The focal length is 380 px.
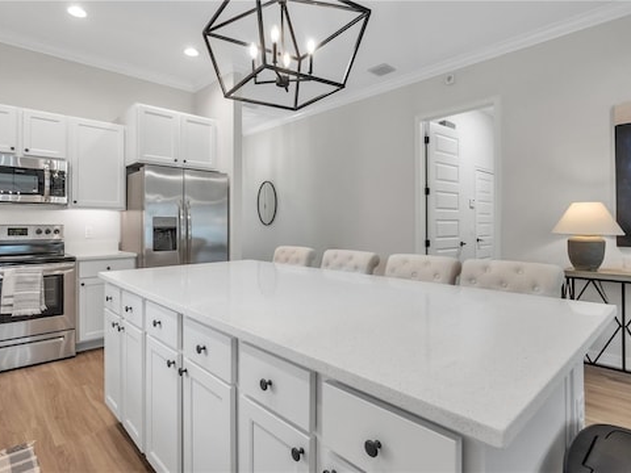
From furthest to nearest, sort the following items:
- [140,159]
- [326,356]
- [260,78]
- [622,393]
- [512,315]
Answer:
1. [260,78]
2. [140,159]
3. [622,393]
4. [512,315]
5. [326,356]

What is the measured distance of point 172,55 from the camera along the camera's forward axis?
3866 mm

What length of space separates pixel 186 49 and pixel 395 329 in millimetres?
3703

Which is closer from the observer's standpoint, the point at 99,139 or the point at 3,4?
the point at 3,4

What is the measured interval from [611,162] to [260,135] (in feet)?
16.2

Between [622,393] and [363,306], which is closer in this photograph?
[363,306]

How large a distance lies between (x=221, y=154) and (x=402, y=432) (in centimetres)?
394

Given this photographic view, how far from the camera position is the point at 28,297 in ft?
9.91

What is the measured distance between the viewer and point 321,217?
552 cm

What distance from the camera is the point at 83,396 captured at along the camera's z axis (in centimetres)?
258

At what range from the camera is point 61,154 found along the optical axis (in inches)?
135

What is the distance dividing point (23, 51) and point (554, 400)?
4790 millimetres

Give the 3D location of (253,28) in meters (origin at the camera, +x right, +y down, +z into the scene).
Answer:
(-0.57, -1.87, 3.36)

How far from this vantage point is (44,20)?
3.15 metres

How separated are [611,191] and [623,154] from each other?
0.29 m

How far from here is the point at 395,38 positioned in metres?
3.61

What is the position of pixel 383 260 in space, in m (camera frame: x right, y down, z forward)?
(0.81, 0.30, 4.64)

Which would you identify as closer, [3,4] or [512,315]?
[512,315]

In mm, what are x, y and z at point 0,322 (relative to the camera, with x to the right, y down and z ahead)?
(-2584, 707, 2947)

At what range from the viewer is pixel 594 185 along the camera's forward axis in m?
3.25

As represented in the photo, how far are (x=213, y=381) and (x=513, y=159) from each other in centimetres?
351

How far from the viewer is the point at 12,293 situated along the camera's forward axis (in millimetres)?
2949

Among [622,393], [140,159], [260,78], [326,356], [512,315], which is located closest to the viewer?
[326,356]
